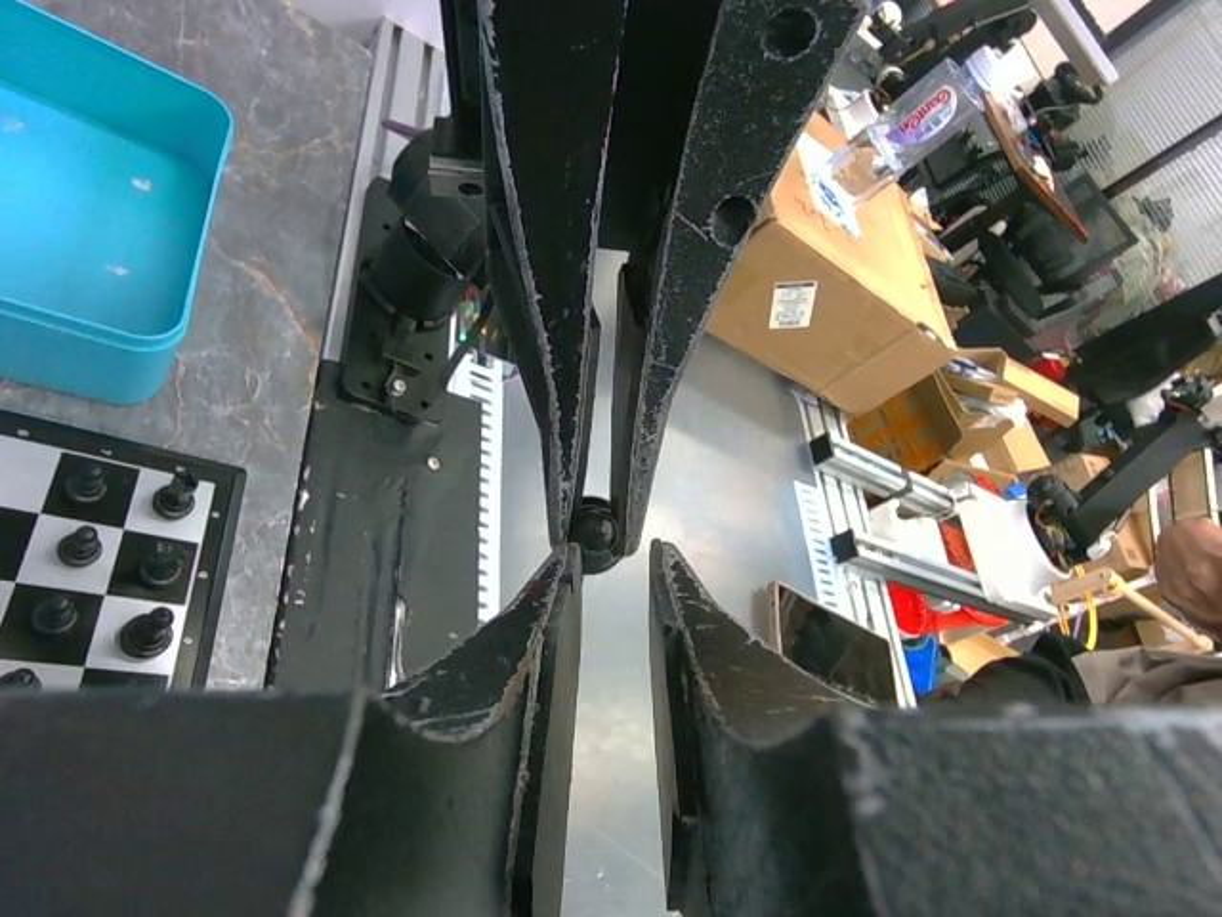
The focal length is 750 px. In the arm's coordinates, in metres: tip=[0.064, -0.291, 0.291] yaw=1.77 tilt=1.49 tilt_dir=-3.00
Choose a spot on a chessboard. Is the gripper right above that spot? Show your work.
Chessboard: at (117, 526)
Where the gripper would land: (241, 790)
Offset right in the picture ≈ -0.087 m
Offset up in the picture ≈ 0.099 m
Picture right, in the arm's axes = (cos(yaw), sin(yaw)) = (cos(1.77), sin(1.77)) = (-0.198, 0.980)
Picture up, in the arm's axes = (-sin(yaw), cos(yaw)) = (-0.980, -0.198)
Move = offset right · picture right + offset up · picture up = -0.087 · (-0.198, 0.980) + 0.099 · (-0.980, -0.198) = (-0.080, -0.105) m
New position = tip + move = (0.064, -0.291) + (-0.080, -0.105) = (-0.016, -0.396) m
Length of the move = √((-0.080)² + (-0.105)²) = 0.132 m
Lined up (within 0.02 m)? 0.132 ≥ 0.02, so no
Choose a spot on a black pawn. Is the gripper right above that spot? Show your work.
Black pawn: at (146, 635)
Where the gripper would land: (241, 790)
Offset right in the picture ≈ -0.061 m
Offset up in the picture ≈ 0.051 m
Picture right, in the arm's axes = (cos(yaw), sin(yaw)) = (cos(1.77), sin(1.77)) = (-0.198, 0.980)
Picture up, in the arm's axes = (-sin(yaw), cos(yaw)) = (-0.980, -0.198)
Move = offset right · picture right + offset up · picture up = -0.061 · (-0.198, 0.980) + 0.051 · (-0.980, -0.198) = (-0.038, -0.070) m
New position = tip + move = (0.064, -0.291) + (-0.038, -0.070) = (0.026, -0.361) m
Length of the move = √((-0.038)² + (-0.070)²) = 0.080 m
Lined up (within 0.02 m)? 0.080 ≥ 0.02, so no
